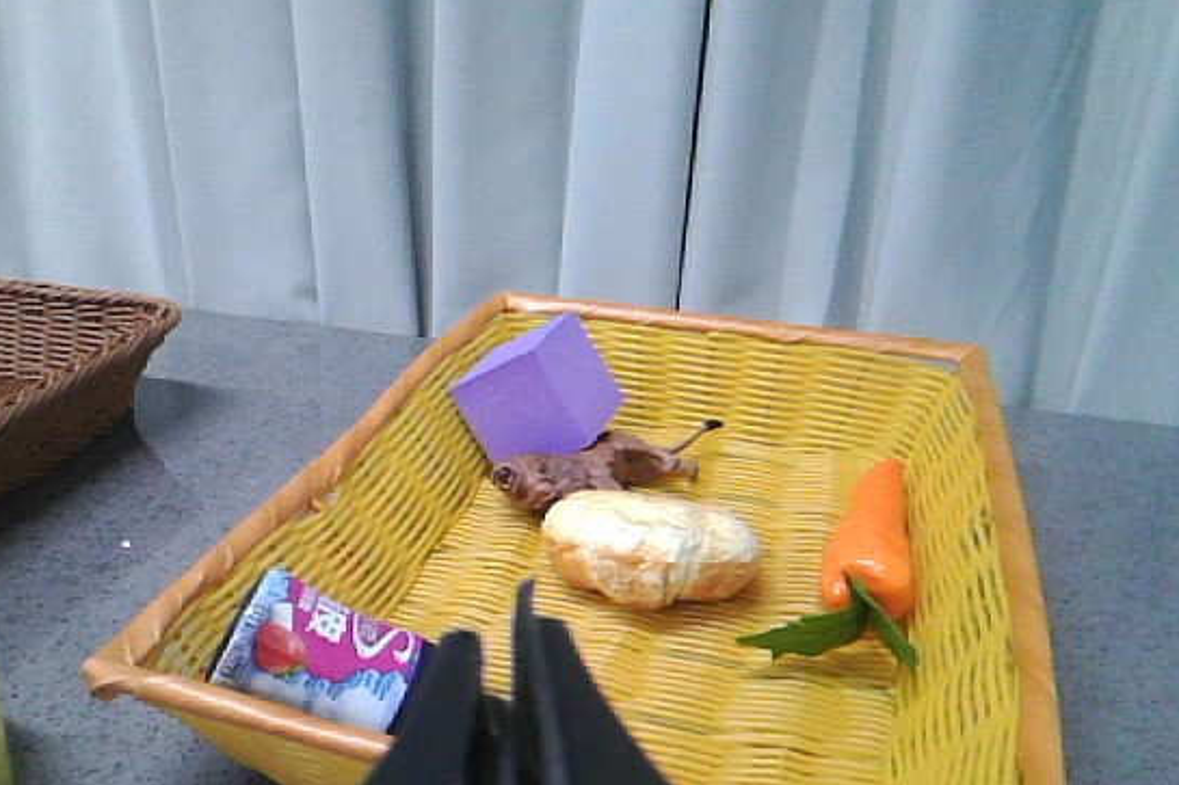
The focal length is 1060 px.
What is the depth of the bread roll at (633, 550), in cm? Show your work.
Physical span ≈ 9.3 cm
Edge pixels: (548, 550), (760, 550)
Span in pixels = 760 - 548 = 212 px
Distance from the camera = focal length · physical span / span in pixels = 1060 · 9.3 / 212 = 46.5 cm
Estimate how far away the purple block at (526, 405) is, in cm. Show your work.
Physical span ≈ 7.9 cm
Edge pixels: (476, 434), (602, 362)
Span in pixels = √((602 - 476)² + (434 - 362)²) = 145 px
Distance from the camera = focal length · physical span / span in pixels = 1060 · 7.9 / 145 = 57.8 cm
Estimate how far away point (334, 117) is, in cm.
76.8
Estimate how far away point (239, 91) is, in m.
0.789
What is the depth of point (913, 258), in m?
0.699
